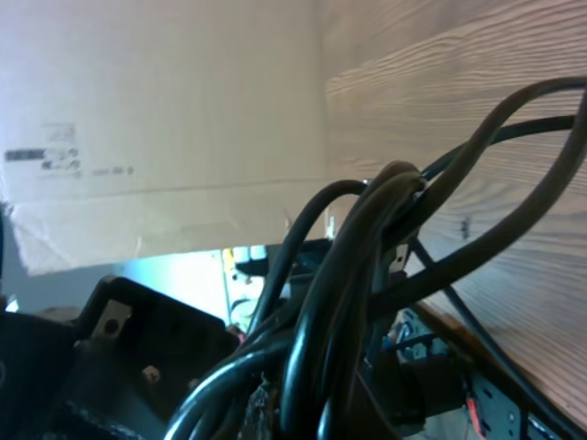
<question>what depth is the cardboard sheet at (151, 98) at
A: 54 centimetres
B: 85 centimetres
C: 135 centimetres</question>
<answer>B</answer>
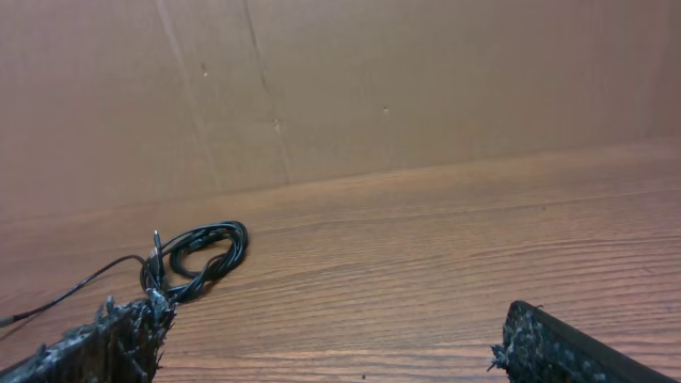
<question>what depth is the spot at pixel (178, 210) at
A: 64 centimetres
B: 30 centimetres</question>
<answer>A</answer>
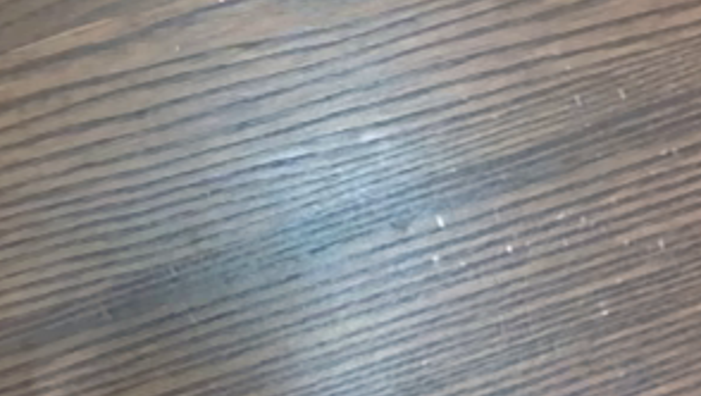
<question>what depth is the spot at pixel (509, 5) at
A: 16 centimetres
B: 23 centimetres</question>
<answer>B</answer>
